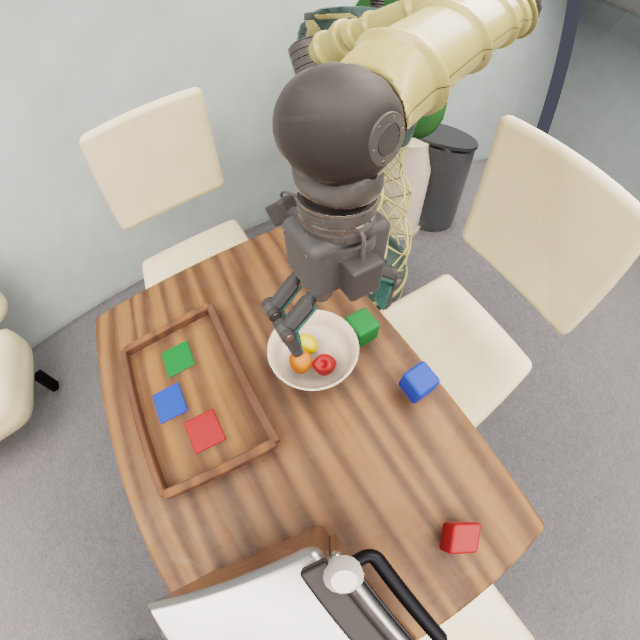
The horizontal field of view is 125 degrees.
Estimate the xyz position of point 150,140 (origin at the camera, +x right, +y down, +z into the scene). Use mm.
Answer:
(-547, -580, 708)

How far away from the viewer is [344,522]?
14.21 inches

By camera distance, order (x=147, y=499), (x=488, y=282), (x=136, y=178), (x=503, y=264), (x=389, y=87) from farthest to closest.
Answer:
(x=488, y=282), (x=136, y=178), (x=503, y=264), (x=147, y=499), (x=389, y=87)

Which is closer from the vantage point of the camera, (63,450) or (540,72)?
(63,450)

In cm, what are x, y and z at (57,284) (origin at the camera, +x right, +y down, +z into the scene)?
(-161.3, -21.8, 127.5)

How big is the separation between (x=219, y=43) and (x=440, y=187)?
146.0 centimetres

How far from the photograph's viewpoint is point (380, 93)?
0.125 meters

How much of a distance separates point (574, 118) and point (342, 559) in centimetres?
578.4

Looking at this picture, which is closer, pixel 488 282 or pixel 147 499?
pixel 147 499

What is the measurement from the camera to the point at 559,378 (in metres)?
1.197

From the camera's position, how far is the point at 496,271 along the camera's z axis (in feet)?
5.325

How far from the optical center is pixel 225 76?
1045mm

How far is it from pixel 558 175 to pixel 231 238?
1088mm

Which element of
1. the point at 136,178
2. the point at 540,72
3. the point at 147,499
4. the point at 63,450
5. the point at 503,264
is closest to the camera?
the point at 147,499

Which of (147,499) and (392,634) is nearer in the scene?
(392,634)

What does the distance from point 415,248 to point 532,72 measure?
2938mm

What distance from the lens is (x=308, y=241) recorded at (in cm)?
21.7

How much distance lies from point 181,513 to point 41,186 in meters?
1.601

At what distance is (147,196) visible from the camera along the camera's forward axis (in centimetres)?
84.7

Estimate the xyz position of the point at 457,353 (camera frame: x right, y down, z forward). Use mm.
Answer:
(401, 98, 785)

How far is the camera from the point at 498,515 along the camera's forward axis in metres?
0.340

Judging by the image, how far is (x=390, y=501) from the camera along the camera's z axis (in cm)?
37.6

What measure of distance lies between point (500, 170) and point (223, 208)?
1.553 m
